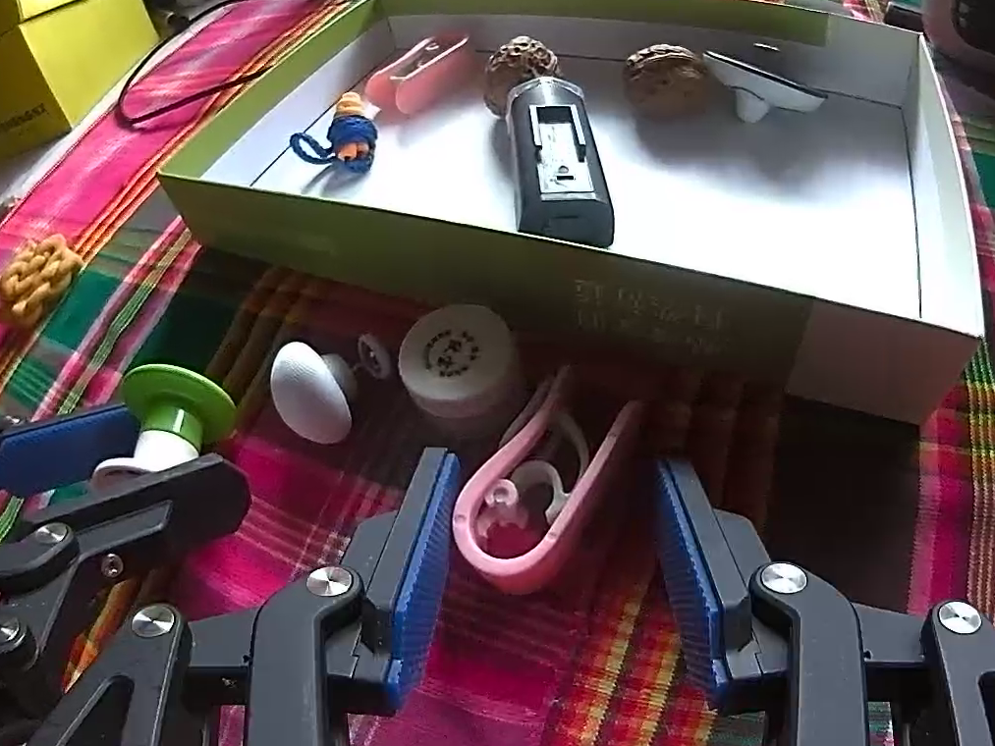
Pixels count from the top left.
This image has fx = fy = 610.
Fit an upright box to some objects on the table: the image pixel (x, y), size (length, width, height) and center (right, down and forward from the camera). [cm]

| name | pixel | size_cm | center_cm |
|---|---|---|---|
| white plastic knob | [311, 393] | [1.9, 1.7, 2.4] | [-4.3, 0.8, 14.2] |

